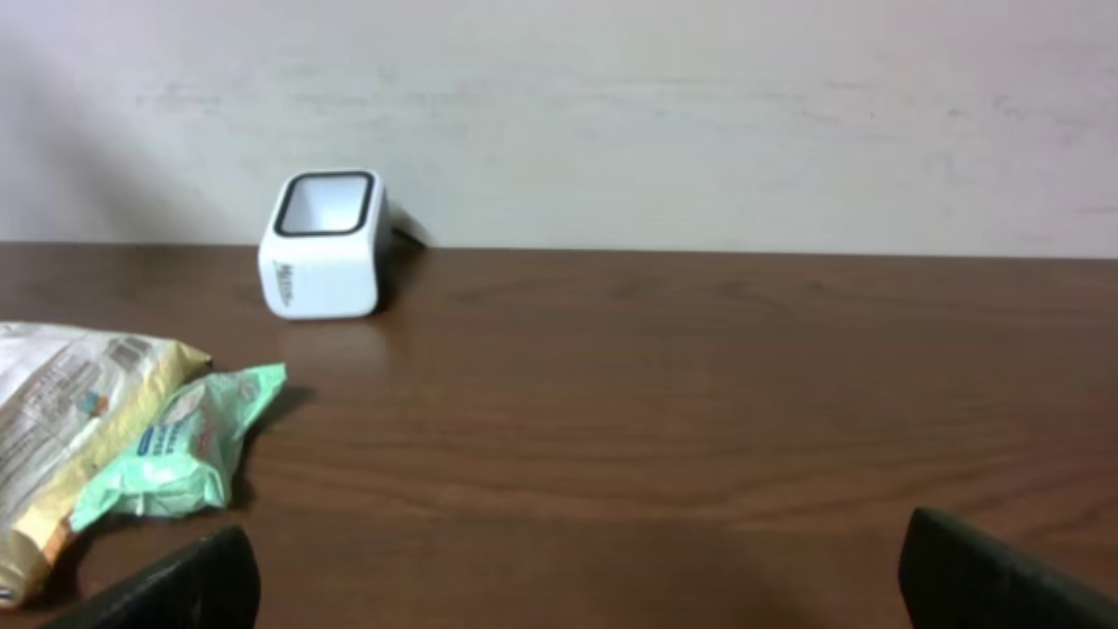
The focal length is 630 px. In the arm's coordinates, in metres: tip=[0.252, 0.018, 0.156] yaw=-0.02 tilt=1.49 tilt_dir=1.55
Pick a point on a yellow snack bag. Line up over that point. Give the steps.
Yellow snack bag: pixel (59, 388)
Spot straight below the gripper: below the image
Gap right in the image: about -0.270 m
Gap up in the image: about 0.211 m
Image right, in the arm's axes = (cos(yaw), sin(yaw)) = (cos(-0.02), sin(-0.02)) = (1.000, -0.020)
Image up, in the arm's axes = (-sin(yaw), cos(yaw)) = (0.020, 1.000)
Move = gap right * image right + gap up * image up = -0.270 * (1.000, -0.020) + 0.211 * (0.020, 1.000) = (-0.266, 0.216) m
Target = tip + move = (0.252, 0.018) + (-0.266, 0.216) = (-0.014, 0.234) m
Length of the move = sqrt((-0.266)^2 + 0.216^2) = 0.343 m
Lined up already (within 0.02 m)? 0.343 >= 0.02, so no
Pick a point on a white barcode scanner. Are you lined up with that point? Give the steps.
White barcode scanner: pixel (328, 234)
Spot straight below the gripper: below the image
Gap right in the image: about -0.184 m
Gap up in the image: about 0.393 m
Image right, in the arm's axes = (cos(yaw), sin(yaw)) = (cos(-0.02), sin(-0.02)) = (1.000, -0.020)
Image up, in the arm's axes = (-sin(yaw), cos(yaw)) = (0.020, 1.000)
Move = gap right * image right + gap up * image up = -0.184 * (1.000, -0.020) + 0.393 * (0.020, 1.000) = (-0.176, 0.397) m
Target = tip + move = (0.252, 0.018) + (-0.176, 0.397) = (0.076, 0.415) m
Length of the move = sqrt((-0.176)^2 + 0.397^2) = 0.434 m
Lined up (within 0.02 m)? 0.434 >= 0.02, so no
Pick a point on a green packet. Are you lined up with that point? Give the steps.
Green packet: pixel (168, 476)
Spot straight below the gripper: below the image
Gap right in the image: about -0.196 m
Gap up in the image: about 0.169 m
Image right, in the arm's axes = (cos(yaw), sin(yaw)) = (cos(-0.02), sin(-0.02)) = (1.000, -0.020)
Image up, in the arm's axes = (-sin(yaw), cos(yaw)) = (0.020, 1.000)
Move = gap right * image right + gap up * image up = -0.196 * (1.000, -0.020) + 0.169 * (0.020, 1.000) = (-0.193, 0.173) m
Target = tip + move = (0.252, 0.018) + (-0.193, 0.173) = (0.059, 0.191) m
Length of the move = sqrt((-0.193)^2 + 0.173^2) = 0.259 m
Lined up (within 0.02 m)? 0.259 >= 0.02, so no
